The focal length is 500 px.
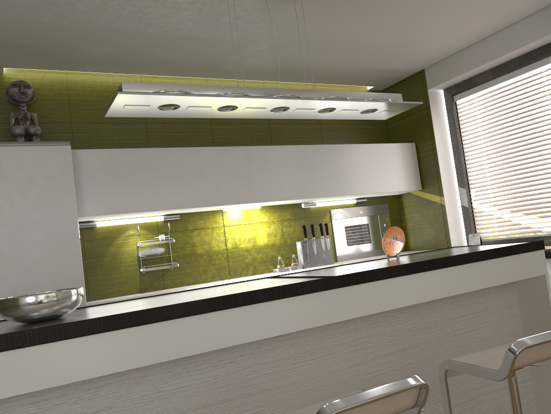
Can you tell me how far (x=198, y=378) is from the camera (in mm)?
2045

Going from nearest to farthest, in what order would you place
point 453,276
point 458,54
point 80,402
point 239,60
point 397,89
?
point 80,402
point 453,276
point 239,60
point 458,54
point 397,89

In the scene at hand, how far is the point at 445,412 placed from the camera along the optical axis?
2099mm

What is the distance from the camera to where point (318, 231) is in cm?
432

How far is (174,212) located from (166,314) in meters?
1.88

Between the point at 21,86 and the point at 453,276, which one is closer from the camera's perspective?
the point at 453,276

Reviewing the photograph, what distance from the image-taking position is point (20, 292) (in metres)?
2.79

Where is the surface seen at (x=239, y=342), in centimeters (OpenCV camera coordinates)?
(-14, 53, 193)

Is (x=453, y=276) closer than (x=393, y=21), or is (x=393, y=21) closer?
(x=453, y=276)

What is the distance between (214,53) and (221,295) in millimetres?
2042

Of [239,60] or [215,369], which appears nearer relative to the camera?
[215,369]

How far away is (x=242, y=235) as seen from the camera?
157 inches

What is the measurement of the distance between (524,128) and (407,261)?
10.9 m

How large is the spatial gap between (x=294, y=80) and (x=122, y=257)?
203 cm

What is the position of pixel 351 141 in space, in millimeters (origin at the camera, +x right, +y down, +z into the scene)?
(706, -609, 4618)

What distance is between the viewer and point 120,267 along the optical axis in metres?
3.51

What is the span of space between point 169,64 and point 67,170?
1087 millimetres

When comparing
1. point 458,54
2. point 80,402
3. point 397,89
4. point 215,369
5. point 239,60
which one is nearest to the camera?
point 80,402

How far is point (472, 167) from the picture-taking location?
425 centimetres

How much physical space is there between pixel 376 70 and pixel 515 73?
1084 mm

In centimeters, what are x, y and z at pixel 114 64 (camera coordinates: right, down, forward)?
(-111, -97, 342)

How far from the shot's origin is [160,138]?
377cm

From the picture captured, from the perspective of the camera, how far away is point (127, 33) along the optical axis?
9.81 feet
